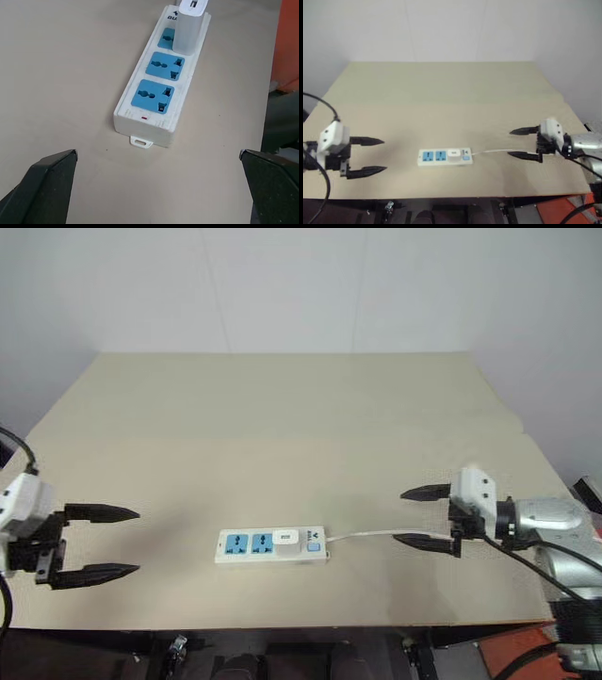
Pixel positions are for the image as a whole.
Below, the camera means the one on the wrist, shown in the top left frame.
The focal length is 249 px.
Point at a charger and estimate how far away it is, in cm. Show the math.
Position in the image: (190, 22)
Endpoints: (177, 19), (201, 25)
Span in pixels = √((201 − 177)² + (25 − 19)²) = 25 px
Actual span ≈ 2.3 cm
Depth = focal length × actual span ÷ span in pixels = 249 × 2.3 ÷ 25 = 22.9 cm
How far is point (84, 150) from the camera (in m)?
0.24
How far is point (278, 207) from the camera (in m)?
0.08
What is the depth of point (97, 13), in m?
0.34
